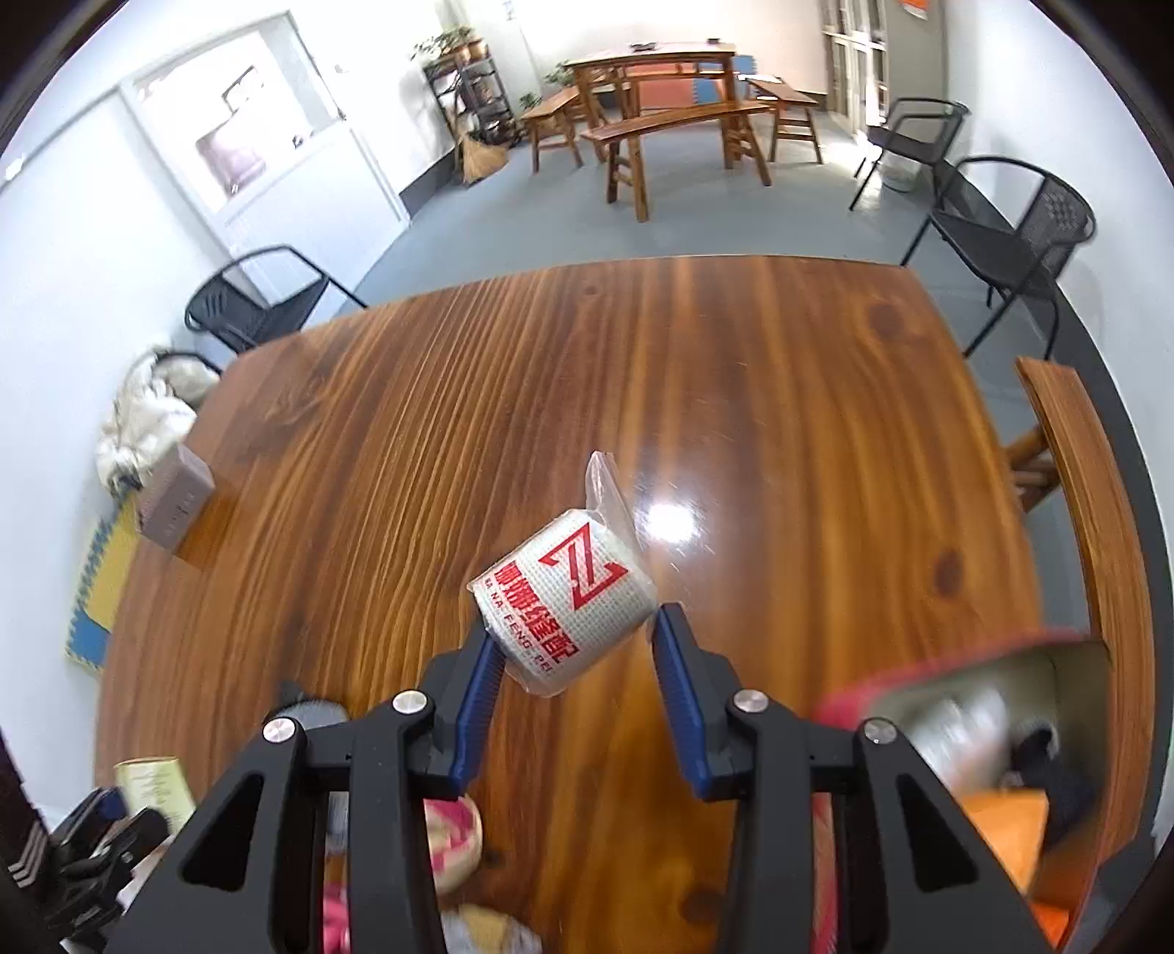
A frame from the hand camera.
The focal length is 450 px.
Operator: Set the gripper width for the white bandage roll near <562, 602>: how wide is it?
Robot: 4.0 cm
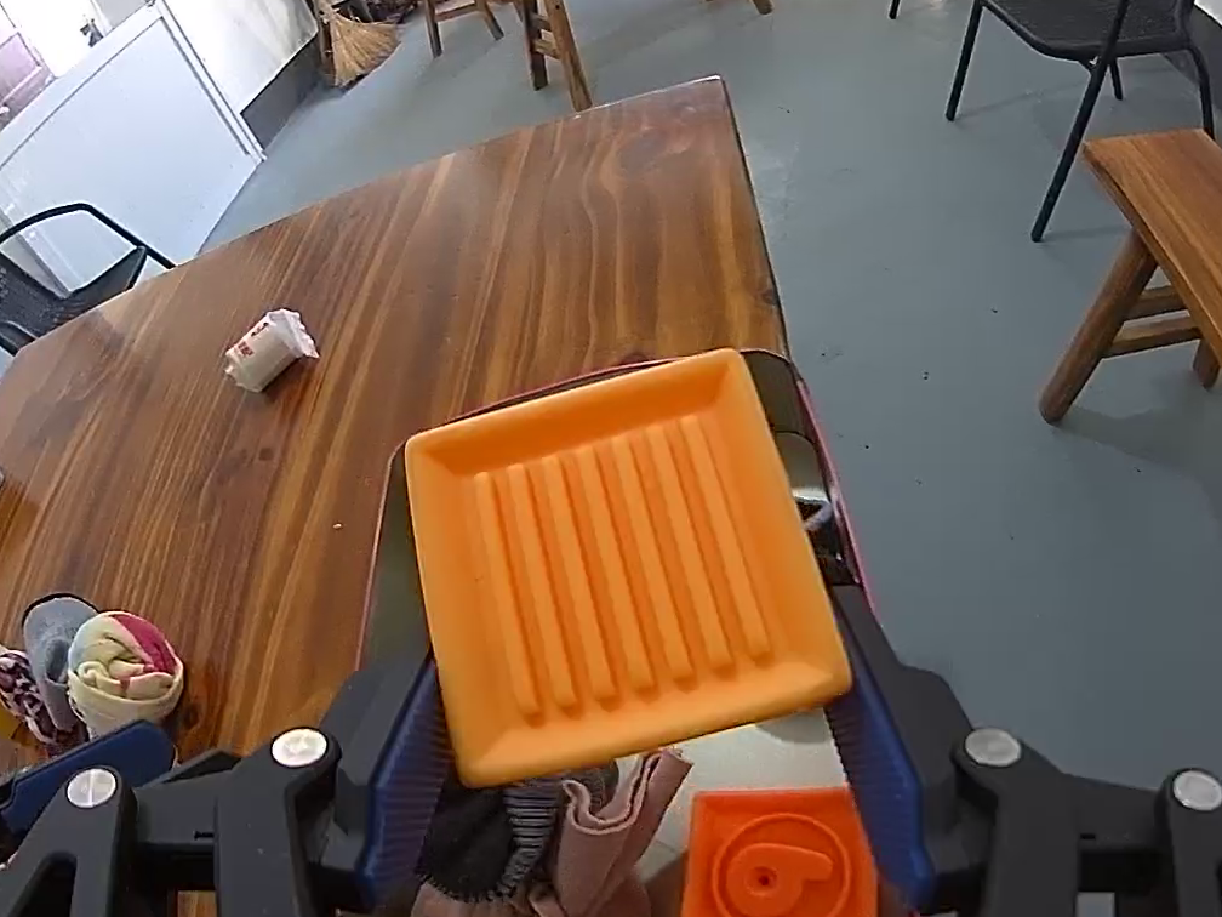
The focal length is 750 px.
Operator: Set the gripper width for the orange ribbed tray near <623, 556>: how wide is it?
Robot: 5.2 cm
